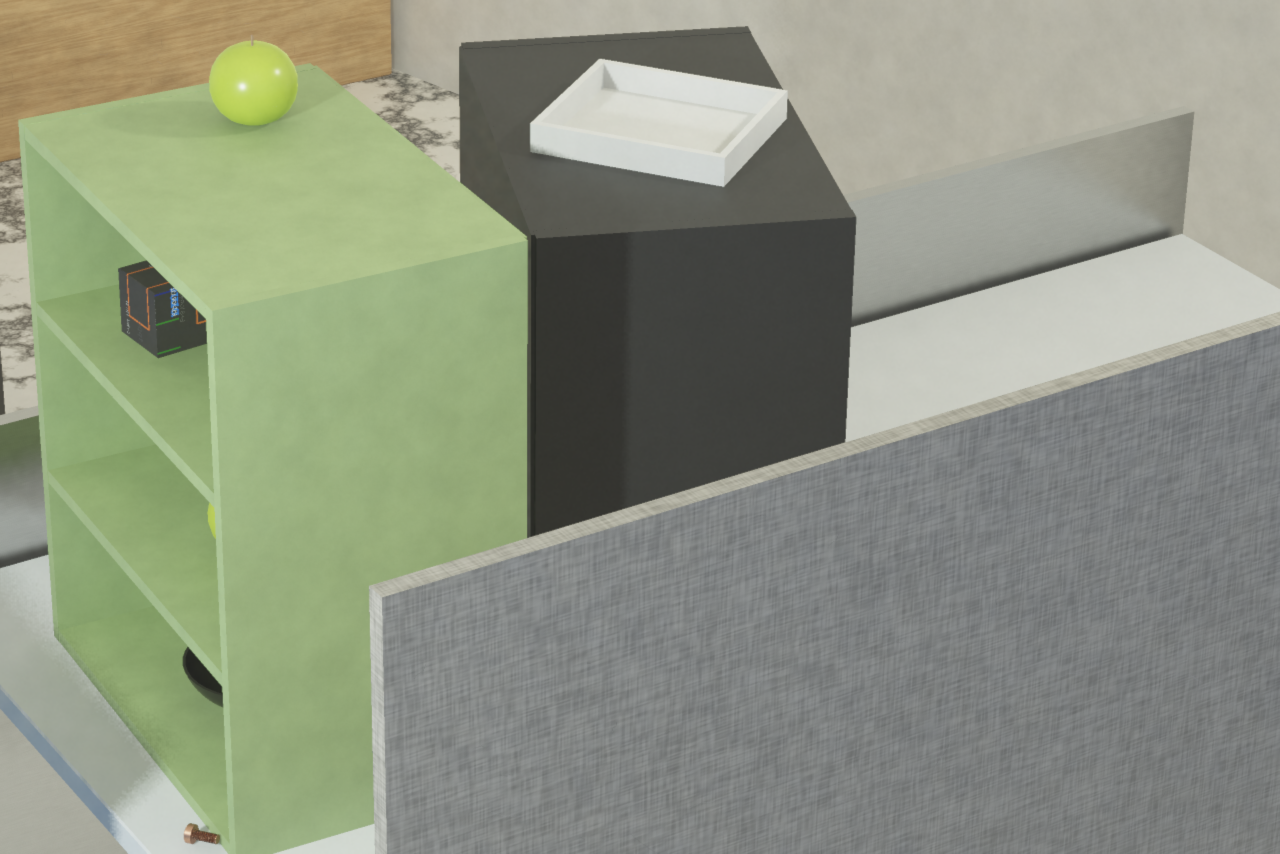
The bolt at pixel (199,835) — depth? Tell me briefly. Around 11.2 feet.
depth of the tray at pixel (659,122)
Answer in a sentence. Its depth is about 11.8 feet.
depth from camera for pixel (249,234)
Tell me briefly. 10.7 feet, roughly.
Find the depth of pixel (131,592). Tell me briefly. About 12.3 feet.
